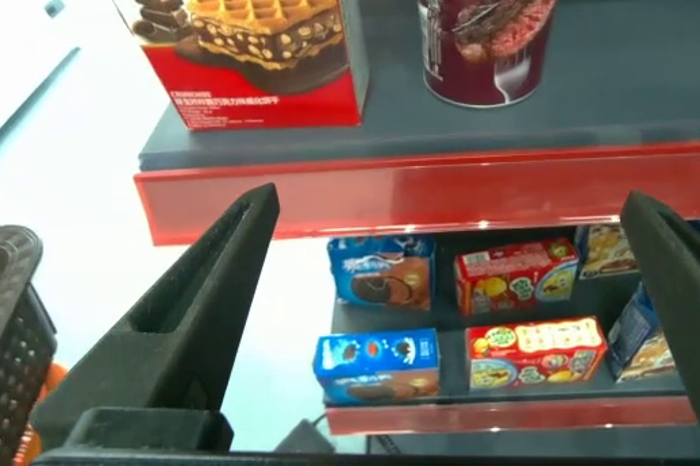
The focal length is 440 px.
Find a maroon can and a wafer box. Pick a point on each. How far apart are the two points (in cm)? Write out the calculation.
Maroon can: pixel (489, 42), depth ≈ 21.2 cm
Wafer box: pixel (253, 47), depth ≈ 20.3 cm
Gap in the image plane ≈ 11.1 cm
Depth gap = 21.2 - 20.3 = 0.9 cm
Straight-line distance = √(gap in the image plane² + depth gap²) = √(11.1² + 0.9²) = 11.1 cm
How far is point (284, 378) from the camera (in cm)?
113.8
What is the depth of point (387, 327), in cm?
61.3
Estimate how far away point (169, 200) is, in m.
0.231
